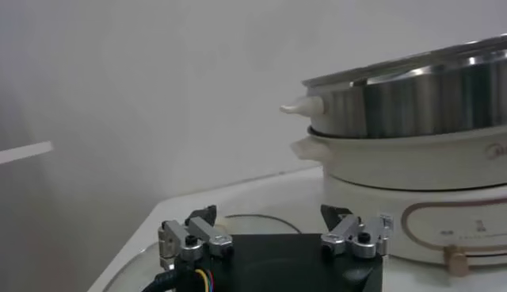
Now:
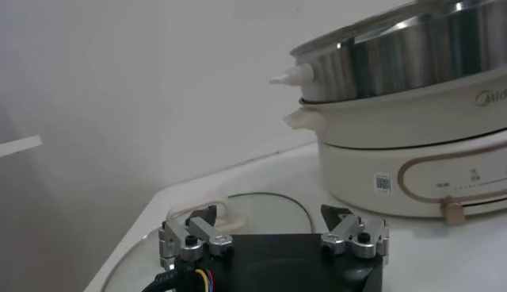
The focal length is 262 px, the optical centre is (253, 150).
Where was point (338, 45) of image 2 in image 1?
[351, 84]
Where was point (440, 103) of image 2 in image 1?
[449, 151]
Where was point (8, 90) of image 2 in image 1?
[24, 91]
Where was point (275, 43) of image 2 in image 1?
[287, 66]
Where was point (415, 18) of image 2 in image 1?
[428, 68]
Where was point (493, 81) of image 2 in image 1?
[504, 135]
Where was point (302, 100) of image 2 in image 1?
[310, 129]
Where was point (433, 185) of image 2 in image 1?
[437, 231]
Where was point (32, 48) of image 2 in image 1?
[52, 53]
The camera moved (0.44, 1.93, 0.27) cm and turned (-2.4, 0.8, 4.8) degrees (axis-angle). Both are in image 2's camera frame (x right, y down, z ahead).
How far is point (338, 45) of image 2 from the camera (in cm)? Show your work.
Same point in image 1: (351, 84)
Lens distortion: small
Corrected for the turn = (351, 84) rotated by (2.4, -0.8, -4.8) degrees = (342, 65)
Parallax in y = 65 - 45 = 20 px
Pixels from centre = 65 - 150 = -85 px
Depth = (focal length × move down - pixels from centre × move ahead) / parallax = (262 × 1.93 - (-85) × 0.27) / 20 = (505.66 - (-22.95)) / 20 = 528.61 / 20 = 26.4 cm
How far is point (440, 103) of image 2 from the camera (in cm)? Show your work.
Same point in image 1: (449, 151)
Lens distortion: small
Corrected for the turn = (449, 151) rotated by (2.4, -0.8, -4.8) degrees = (443, 124)
Parallax in y = 124 - 103 = 21 px
Pixels from centre = 124 - 150 = -26 px
Depth = (focal length × move down - pixels from centre × move ahead) / parallax = (262 × 1.93 - (-26) × 0.27) / 21 = (505.66 - (-7.02)) / 21 = 512.68 / 21 = 24.4 cm
